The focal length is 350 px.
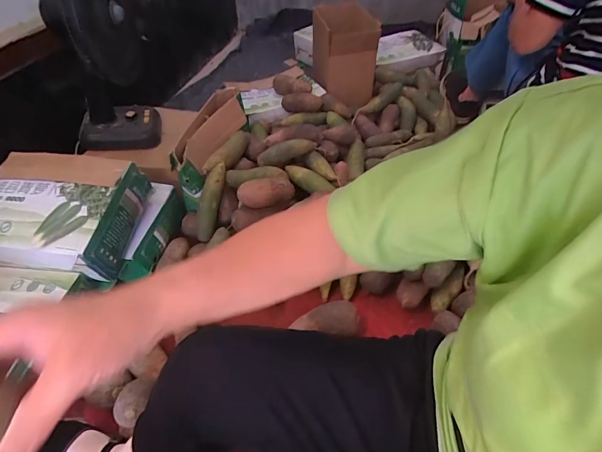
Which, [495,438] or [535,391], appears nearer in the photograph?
[535,391]

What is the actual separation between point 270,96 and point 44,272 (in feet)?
3.352

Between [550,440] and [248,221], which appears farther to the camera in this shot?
[248,221]

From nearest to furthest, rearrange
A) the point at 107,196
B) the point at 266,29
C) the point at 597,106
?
the point at 597,106 → the point at 107,196 → the point at 266,29

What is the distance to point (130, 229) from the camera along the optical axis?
847 mm

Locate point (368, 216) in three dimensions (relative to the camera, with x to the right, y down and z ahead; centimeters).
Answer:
(5.3, -0.8, 28.8)

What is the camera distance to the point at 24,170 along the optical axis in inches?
33.37

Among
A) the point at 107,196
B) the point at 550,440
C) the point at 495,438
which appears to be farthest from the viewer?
the point at 107,196

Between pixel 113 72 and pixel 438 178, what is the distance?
958 mm

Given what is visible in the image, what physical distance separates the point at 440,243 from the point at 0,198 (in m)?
0.972

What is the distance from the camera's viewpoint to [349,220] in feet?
0.969

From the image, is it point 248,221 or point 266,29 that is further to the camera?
point 266,29

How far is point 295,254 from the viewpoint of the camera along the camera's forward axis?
308mm

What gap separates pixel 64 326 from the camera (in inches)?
8.11

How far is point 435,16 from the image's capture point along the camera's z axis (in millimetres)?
1966

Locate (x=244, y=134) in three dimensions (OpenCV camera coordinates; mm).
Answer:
(-171, -272, 1035)

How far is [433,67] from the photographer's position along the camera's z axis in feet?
5.472

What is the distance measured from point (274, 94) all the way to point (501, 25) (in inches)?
32.31

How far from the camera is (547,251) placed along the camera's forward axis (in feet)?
0.762

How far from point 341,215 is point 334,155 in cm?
95.4

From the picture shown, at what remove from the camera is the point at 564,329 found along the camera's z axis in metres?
0.217

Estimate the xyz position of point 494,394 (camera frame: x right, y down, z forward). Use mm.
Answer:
(138, 121, 263)

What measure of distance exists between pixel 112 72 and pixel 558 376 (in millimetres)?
1069
